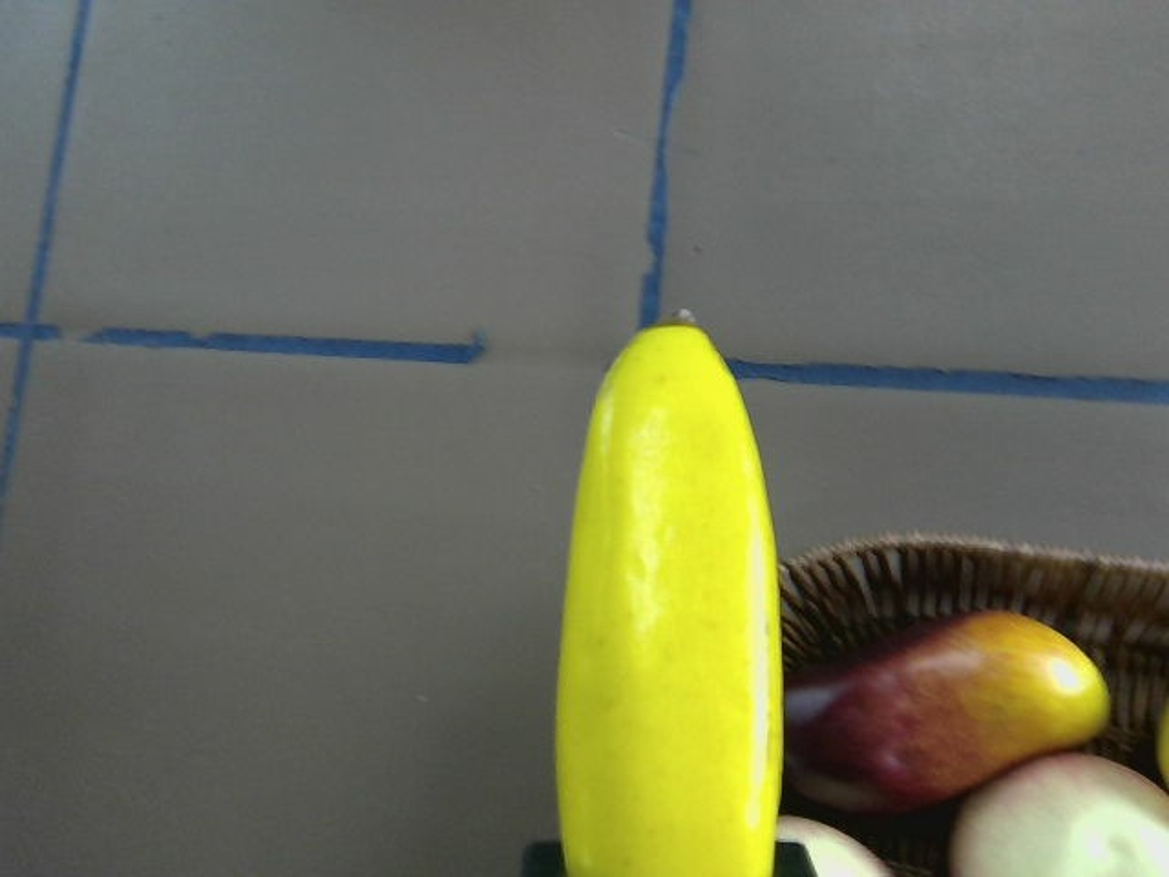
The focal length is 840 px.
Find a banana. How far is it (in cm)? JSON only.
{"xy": [671, 684], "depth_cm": 12.1}
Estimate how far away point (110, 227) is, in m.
0.522
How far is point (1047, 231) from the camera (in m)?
0.368
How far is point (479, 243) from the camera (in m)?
0.447
